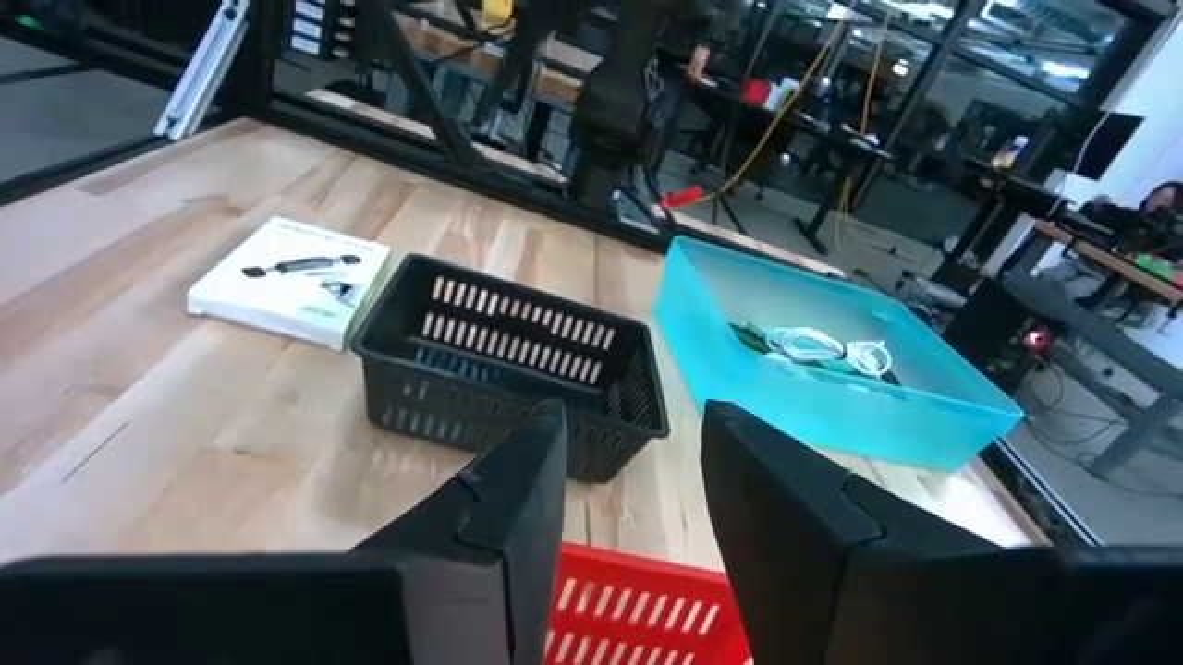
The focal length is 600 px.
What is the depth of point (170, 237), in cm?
38.4
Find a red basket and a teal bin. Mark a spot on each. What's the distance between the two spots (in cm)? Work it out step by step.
Red basket: at (642, 610), depth ≈ 22.1 cm
Teal bin: at (926, 422), depth ≈ 43.3 cm
Difference in the image plane ≈ 22.8 cm
Depth difference = 43.3 - 22.1 = 21.2 cm
Total distance = √(difference in the image plane² + depth difference²) = √(22.8² + 21.2²) = 31.1 cm
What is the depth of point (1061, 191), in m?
3.547
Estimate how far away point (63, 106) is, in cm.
213.5
